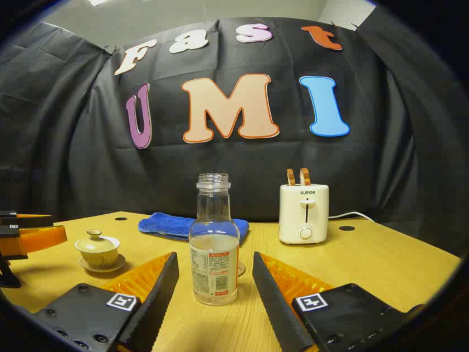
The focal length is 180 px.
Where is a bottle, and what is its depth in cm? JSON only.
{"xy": [214, 246], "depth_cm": 17.5}
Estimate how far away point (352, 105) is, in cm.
49.9
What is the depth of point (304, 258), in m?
0.32
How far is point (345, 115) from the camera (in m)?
0.51
